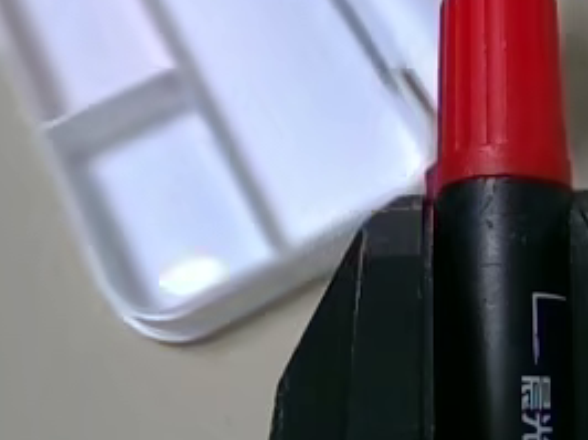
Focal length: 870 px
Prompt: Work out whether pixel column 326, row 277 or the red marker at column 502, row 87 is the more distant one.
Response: pixel column 326, row 277

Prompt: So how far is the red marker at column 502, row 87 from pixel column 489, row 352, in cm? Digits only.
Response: 3.9

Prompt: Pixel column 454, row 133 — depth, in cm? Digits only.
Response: 12.4

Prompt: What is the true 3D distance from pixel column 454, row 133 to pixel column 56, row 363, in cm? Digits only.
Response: 12.6

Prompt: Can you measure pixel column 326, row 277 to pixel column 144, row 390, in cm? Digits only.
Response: 4.8

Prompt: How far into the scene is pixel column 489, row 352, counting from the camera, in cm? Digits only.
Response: 10.7

